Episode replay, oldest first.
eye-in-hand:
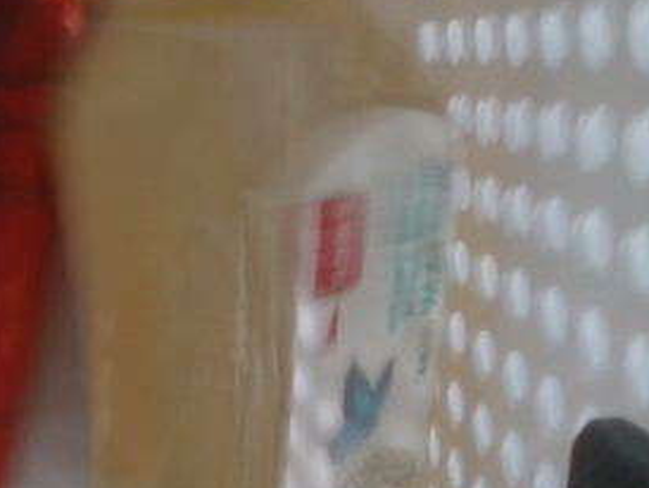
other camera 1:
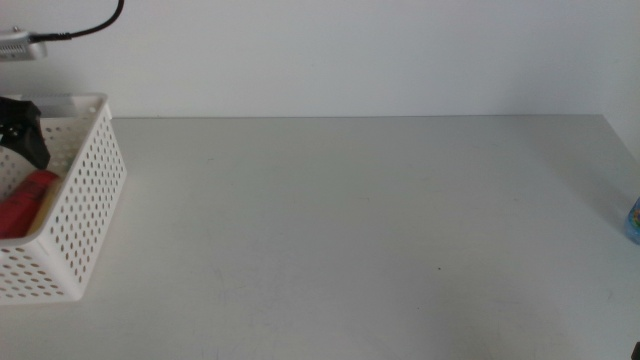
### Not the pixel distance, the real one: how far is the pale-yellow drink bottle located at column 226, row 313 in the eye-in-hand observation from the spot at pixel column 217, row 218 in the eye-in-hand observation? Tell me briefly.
Close to 1.5 cm.

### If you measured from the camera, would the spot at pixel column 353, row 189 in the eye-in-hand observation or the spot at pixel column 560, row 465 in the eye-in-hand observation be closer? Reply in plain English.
The spot at pixel column 353, row 189 in the eye-in-hand observation, by the look of it.

